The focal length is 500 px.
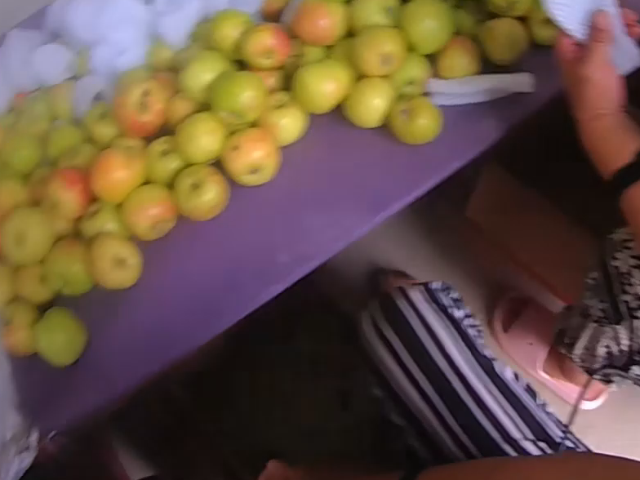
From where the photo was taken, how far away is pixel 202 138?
0.566m

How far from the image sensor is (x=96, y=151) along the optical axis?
1.946ft

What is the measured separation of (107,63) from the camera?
26.55 inches

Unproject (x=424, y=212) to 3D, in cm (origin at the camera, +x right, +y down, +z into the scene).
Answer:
(18.9, -4.9, 89.9)

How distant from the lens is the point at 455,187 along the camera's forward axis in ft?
2.782

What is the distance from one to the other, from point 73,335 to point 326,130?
0.391 metres

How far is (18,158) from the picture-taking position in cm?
65.5

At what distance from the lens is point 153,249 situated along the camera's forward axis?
0.579 meters

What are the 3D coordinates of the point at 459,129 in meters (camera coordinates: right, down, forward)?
(0.167, -0.132, 0.578)

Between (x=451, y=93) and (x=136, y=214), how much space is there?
1.327 feet

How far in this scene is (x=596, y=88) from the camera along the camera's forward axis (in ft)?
1.281

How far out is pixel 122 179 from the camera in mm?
548

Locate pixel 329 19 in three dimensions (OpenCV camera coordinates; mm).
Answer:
(5, -267, 571)

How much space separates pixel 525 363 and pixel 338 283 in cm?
36.8

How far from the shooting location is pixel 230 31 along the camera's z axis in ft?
1.953
